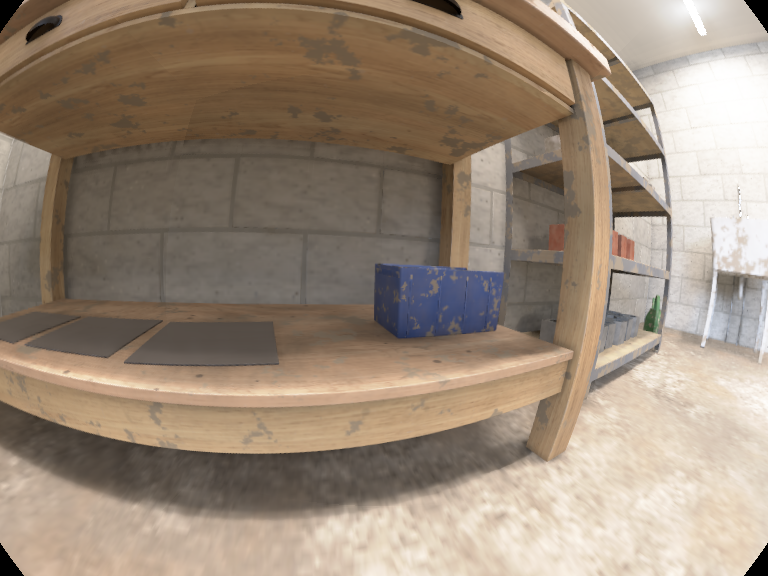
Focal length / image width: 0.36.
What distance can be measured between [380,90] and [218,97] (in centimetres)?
31.7

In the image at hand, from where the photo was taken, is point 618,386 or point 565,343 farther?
point 618,386

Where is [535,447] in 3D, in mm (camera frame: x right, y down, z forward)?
(321, 338, 461)

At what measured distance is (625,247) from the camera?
80.0 cm

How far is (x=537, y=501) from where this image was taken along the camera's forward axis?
1.072ft

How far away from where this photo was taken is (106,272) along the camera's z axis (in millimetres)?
564

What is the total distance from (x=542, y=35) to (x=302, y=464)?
0.923 metres

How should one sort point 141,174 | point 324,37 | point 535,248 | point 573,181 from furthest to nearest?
point 535,248 > point 141,174 > point 573,181 > point 324,37

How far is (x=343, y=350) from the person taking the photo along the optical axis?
0.402m

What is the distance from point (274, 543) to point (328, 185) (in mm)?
847

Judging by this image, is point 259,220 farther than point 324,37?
Yes

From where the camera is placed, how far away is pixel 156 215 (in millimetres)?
612

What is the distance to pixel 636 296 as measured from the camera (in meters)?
1.615

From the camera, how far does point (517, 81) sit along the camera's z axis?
1.070 feet

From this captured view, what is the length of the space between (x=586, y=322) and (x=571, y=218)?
18.9 cm

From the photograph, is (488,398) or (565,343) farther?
(565,343)

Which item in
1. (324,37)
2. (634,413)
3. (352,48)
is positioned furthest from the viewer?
(634,413)

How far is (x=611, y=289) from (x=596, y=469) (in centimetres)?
153.6

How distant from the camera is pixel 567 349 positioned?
41.9cm

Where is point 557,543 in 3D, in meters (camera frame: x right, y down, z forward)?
(0.256, 0.377, 0.225)

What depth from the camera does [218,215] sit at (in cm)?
68.3

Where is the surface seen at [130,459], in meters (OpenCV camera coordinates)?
(-0.487, 0.329, 0.298)

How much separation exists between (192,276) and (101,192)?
470mm
